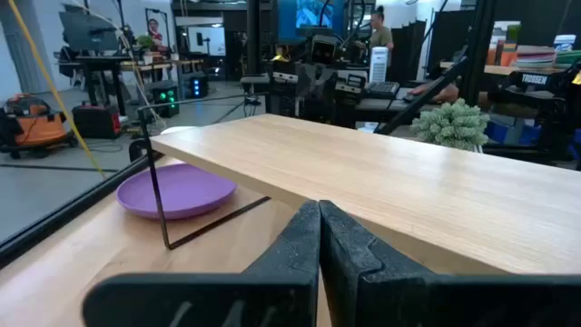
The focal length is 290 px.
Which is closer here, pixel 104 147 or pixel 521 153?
pixel 521 153

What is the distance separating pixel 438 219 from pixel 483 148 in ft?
2.426

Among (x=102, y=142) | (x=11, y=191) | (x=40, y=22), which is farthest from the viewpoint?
(x=40, y=22)

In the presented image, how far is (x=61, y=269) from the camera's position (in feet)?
1.121

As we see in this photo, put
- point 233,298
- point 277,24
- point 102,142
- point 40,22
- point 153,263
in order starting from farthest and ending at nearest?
point 40,22, point 102,142, point 277,24, point 153,263, point 233,298

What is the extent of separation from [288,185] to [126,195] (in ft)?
1.241

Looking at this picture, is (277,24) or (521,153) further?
(277,24)

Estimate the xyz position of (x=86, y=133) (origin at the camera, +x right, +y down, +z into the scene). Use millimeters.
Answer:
(-2677, -418, 3780)

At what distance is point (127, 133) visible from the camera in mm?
4086

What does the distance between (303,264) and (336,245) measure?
0.017m

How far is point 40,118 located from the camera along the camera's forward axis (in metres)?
3.202

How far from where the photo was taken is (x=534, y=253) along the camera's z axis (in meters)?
0.147

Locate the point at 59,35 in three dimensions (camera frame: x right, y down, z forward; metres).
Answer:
(-3.551, -1.982, 4.423)

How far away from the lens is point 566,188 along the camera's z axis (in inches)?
8.81

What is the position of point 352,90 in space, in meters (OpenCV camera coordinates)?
(0.118, -0.149, 0.578)

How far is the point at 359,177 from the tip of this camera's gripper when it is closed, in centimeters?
13.7

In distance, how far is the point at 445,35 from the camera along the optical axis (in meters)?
4.114

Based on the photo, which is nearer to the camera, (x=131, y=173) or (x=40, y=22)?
(x=131, y=173)

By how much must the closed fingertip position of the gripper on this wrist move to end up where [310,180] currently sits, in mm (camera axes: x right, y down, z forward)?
(4, -8, 121)

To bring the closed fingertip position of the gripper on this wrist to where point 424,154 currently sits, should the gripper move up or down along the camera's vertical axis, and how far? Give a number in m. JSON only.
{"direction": "up", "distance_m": 0.031}

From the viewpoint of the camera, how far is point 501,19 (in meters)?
2.608

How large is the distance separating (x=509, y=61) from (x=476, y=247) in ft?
9.465

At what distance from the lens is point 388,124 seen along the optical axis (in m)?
0.756

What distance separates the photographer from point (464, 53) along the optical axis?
70.8 cm

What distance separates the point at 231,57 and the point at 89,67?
6.994 feet

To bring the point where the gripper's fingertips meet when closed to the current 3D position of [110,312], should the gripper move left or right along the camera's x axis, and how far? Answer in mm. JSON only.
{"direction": "left", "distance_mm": 33}

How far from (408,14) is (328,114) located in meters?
4.682
